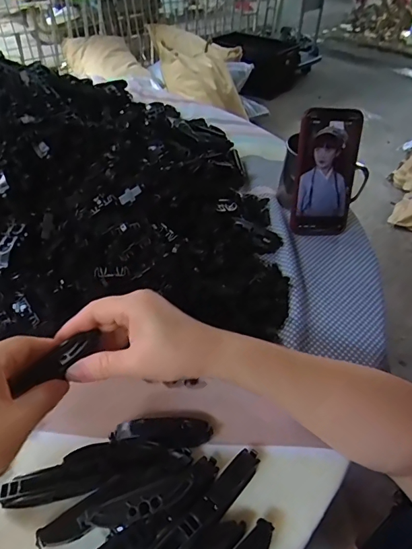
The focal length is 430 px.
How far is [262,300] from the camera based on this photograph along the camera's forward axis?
1.497 ft

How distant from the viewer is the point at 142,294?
325 mm

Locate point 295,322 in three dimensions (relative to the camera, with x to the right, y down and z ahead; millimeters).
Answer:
(95, 51, 462)

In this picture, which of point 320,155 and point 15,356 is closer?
point 15,356

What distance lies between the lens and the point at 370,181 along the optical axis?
90.23 inches

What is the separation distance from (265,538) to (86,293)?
0.846 ft

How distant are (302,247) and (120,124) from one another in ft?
0.906

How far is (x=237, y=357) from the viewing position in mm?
323

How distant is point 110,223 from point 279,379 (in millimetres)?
233

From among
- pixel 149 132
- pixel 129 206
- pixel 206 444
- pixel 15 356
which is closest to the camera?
pixel 15 356

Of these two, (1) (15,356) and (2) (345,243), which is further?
(2) (345,243)

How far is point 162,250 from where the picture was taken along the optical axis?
430mm

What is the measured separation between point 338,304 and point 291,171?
0.660 feet

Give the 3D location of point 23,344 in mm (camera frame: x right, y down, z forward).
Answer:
(-124, 47, 296)

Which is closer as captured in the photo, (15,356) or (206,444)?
(15,356)

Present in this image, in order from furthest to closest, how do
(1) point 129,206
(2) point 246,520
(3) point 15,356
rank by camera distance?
1. (1) point 129,206
2. (2) point 246,520
3. (3) point 15,356

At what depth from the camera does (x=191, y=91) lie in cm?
226.4

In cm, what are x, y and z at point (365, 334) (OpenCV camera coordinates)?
(17.4, 6.5, 47.1)

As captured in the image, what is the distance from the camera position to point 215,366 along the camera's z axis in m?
0.317

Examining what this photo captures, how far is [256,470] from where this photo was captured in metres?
0.345

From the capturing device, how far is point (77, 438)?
353mm

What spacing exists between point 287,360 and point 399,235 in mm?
2082

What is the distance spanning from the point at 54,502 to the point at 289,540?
0.560ft
